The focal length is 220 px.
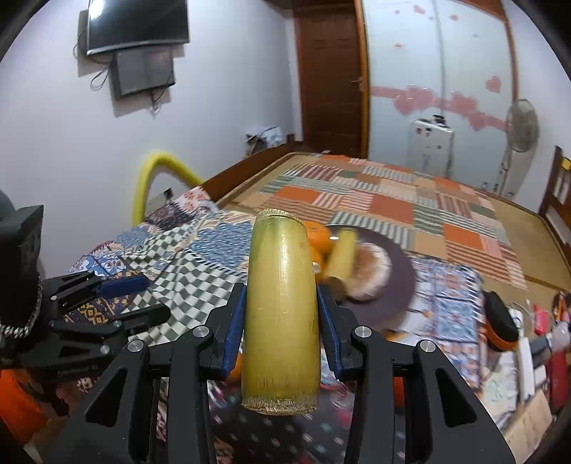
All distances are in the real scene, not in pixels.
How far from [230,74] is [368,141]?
1.421 m

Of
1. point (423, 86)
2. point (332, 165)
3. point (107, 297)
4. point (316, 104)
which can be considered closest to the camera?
point (107, 297)

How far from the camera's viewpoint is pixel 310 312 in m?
0.099

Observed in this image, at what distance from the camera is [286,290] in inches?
3.99

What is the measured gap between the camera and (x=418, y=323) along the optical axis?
0.703ft

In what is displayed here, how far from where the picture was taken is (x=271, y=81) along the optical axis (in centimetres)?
198.5

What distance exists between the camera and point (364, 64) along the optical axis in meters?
1.390

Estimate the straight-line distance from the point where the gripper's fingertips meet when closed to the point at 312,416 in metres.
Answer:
0.130

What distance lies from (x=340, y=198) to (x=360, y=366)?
846mm

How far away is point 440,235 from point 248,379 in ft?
2.593

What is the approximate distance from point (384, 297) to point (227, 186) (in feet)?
2.790

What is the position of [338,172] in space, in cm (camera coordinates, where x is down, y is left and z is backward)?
(-33.5, -30.8, -108.9)

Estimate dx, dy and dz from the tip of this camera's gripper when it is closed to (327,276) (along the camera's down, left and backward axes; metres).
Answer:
(0.007, -0.053, -0.109)

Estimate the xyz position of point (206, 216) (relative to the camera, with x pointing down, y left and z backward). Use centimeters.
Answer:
(-4.6, 16.2, -47.4)

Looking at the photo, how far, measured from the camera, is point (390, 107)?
1.568 metres

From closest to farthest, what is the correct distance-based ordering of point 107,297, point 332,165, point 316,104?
1. point 107,297
2. point 332,165
3. point 316,104

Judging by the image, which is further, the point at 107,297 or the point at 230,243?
the point at 230,243

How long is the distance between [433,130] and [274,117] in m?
1.690

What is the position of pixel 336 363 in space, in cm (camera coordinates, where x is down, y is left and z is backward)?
(4.5, -2.0, -6.7)

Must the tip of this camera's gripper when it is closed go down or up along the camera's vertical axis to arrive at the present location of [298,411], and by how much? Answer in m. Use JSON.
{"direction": "down", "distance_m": 0.038}

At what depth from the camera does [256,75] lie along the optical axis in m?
1.750

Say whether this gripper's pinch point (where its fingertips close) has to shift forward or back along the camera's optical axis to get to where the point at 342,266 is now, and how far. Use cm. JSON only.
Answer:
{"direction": "forward", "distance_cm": 11.7}

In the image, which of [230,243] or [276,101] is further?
[276,101]

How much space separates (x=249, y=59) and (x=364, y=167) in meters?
1.572

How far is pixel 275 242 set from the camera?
11.9 centimetres

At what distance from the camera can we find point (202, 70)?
121.7 cm
